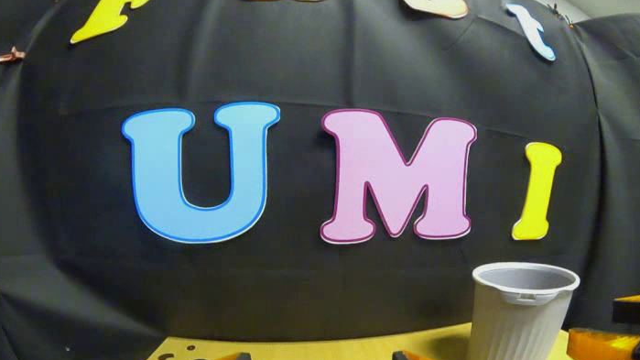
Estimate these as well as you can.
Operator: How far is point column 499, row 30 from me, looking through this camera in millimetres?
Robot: 591
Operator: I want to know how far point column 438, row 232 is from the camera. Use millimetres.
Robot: 591
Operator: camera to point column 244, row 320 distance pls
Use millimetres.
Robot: 555
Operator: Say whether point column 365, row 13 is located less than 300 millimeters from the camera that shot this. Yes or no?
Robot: no
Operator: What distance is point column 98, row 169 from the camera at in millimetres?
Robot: 479
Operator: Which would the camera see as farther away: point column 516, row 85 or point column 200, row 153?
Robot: point column 516, row 85
